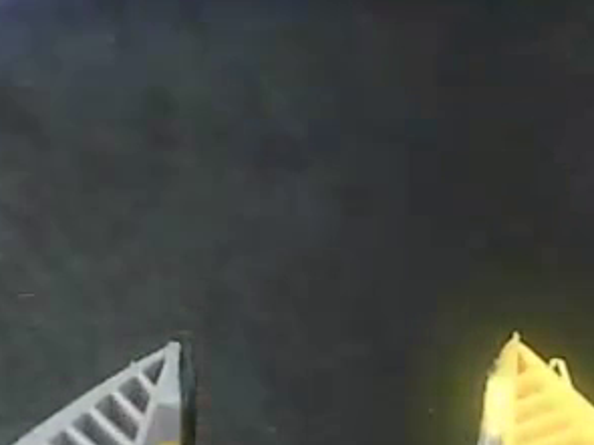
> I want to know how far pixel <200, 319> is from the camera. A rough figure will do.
About 24 centimeters.
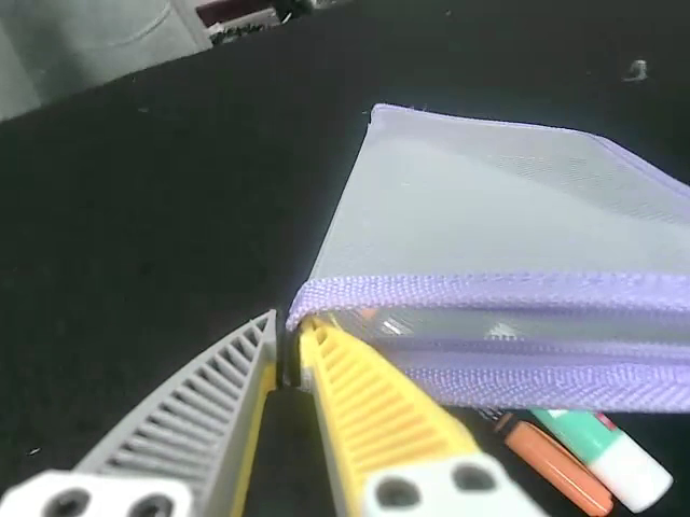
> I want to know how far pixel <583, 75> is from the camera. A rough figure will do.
About 34 centimeters.
